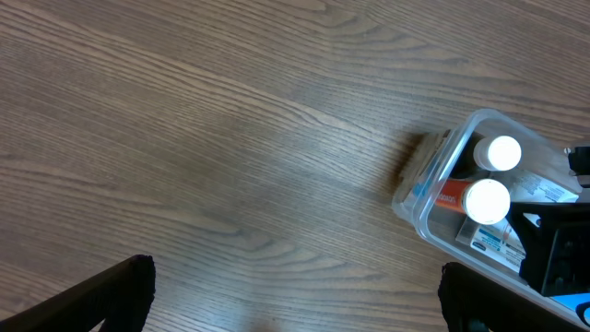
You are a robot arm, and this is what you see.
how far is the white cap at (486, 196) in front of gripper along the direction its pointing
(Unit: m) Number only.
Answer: 0.119
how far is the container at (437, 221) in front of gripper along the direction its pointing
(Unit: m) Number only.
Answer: 0.228
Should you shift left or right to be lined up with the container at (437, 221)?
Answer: right
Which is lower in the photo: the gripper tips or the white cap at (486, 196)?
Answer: the gripper tips
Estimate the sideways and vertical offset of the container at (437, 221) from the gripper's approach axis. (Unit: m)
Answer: right: 0.173 / down: 0.149
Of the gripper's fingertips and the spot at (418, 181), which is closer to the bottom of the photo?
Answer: the gripper's fingertips
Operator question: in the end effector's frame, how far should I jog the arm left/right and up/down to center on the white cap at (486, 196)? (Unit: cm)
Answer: right: 14.2 / down: 4.6
